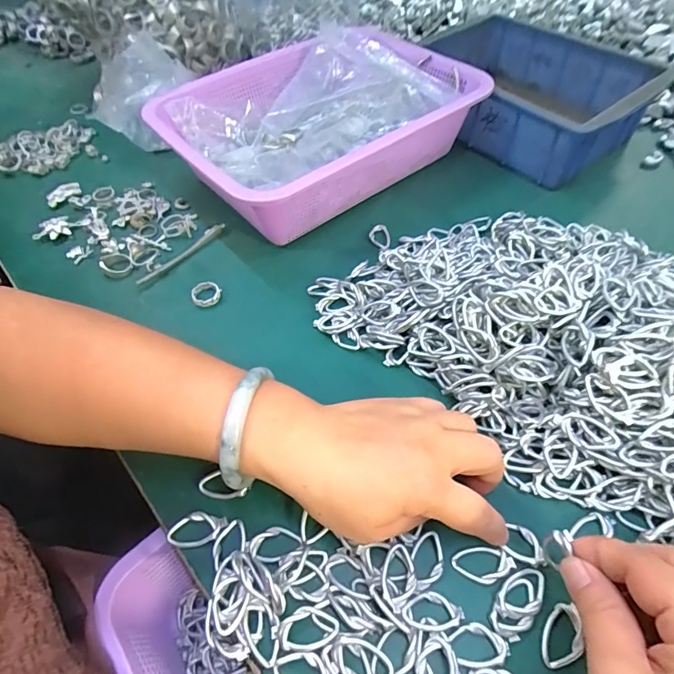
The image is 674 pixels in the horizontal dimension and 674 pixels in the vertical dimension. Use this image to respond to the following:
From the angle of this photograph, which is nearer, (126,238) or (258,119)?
(126,238)

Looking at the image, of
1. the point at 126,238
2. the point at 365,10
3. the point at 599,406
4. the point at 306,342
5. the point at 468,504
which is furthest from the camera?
the point at 365,10

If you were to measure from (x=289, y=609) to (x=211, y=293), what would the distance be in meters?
0.249

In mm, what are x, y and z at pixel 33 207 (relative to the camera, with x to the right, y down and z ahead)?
(-324, -138, 465)

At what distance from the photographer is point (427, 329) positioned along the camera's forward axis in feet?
1.053

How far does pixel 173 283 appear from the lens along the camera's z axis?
39.4 centimetres

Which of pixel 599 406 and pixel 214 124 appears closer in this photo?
pixel 599 406

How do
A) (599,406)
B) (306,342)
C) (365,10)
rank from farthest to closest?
(365,10) → (306,342) → (599,406)

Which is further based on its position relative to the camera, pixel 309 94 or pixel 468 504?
pixel 309 94

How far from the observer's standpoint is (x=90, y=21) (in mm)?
501

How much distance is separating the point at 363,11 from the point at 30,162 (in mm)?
575

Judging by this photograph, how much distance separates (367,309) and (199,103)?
11.38 inches

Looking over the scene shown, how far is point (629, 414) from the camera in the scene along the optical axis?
0.837ft

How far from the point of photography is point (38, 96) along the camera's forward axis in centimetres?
63.1

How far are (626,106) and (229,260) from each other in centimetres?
40.6

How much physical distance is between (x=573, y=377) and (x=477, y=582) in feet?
0.449

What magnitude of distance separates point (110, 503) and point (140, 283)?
210 millimetres

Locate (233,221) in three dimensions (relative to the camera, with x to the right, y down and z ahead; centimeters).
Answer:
(-10.5, -11.7, 44.0)

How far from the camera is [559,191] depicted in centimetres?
45.6

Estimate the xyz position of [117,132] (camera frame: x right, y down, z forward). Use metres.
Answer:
(-0.254, -0.236, 0.502)

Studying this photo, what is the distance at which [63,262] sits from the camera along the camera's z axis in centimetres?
42.0

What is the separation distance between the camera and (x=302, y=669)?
0.225 metres

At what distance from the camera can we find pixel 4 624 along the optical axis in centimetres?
16.9
